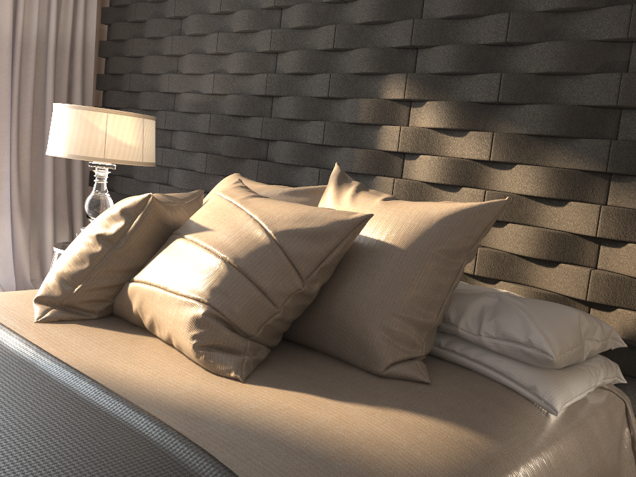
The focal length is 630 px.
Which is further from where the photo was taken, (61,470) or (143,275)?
(143,275)

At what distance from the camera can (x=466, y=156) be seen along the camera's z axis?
7.18ft

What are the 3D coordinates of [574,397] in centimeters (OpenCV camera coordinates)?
(65, 40, 154)

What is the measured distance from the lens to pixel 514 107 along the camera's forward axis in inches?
81.7

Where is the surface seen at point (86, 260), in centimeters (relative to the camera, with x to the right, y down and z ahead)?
(-62, 6, 177)

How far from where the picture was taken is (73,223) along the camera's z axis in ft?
13.2

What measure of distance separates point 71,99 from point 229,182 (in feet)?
7.26

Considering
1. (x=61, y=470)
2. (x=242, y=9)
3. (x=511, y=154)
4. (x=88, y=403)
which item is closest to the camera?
(x=61, y=470)

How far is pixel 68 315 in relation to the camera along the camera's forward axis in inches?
69.5

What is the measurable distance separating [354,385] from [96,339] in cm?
67

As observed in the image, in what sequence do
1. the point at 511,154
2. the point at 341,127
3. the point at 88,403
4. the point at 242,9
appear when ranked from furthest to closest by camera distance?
the point at 242,9
the point at 341,127
the point at 511,154
the point at 88,403

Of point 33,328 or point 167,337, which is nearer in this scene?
point 167,337

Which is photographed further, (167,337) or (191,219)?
(191,219)

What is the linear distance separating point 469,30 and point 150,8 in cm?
212

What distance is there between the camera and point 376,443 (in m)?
1.20

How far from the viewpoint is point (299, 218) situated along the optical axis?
158 centimetres

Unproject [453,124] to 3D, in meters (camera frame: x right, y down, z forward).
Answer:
(0.48, -0.41, 2.20)

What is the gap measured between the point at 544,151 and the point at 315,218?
894 mm

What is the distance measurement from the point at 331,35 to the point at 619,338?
164cm

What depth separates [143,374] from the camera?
1.42 metres

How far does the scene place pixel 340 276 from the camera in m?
1.64

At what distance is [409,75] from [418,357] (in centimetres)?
118

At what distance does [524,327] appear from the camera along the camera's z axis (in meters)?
1.58
